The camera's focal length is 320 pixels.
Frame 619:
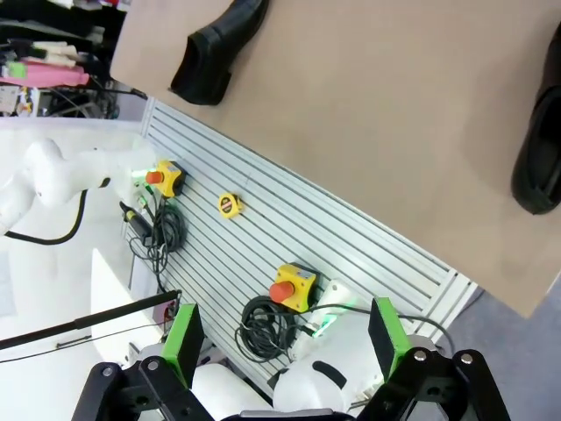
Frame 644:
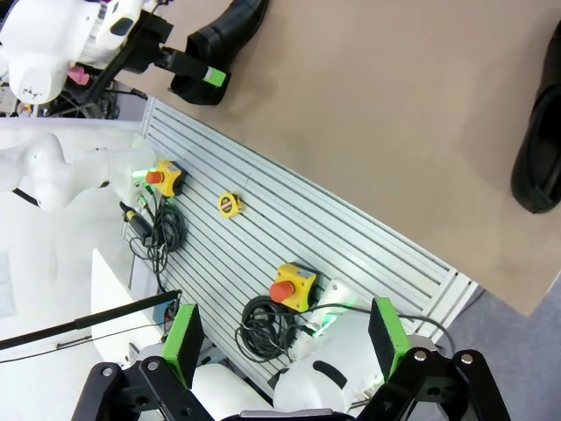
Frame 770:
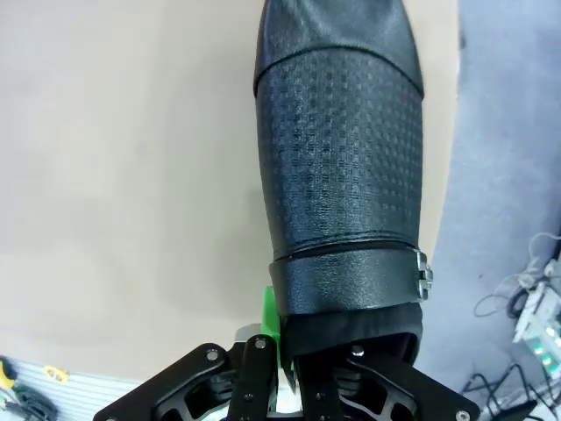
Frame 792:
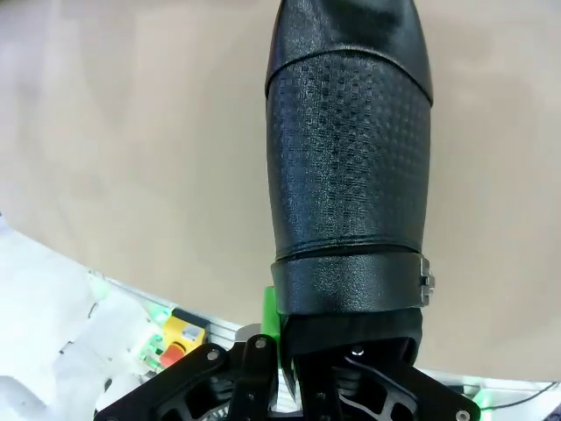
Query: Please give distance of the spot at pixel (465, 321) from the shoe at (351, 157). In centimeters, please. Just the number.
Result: 21.3
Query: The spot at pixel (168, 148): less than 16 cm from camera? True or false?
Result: False.
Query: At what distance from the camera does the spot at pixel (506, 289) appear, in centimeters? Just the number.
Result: 20.7
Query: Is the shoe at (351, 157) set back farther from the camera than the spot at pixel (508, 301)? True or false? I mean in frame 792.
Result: False.
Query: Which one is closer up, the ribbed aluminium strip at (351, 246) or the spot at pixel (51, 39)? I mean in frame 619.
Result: ribbed aluminium strip at (351, 246)
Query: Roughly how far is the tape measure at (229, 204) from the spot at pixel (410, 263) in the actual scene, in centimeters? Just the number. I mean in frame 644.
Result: 44.1
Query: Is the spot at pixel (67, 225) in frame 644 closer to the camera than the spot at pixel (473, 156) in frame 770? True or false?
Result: False.
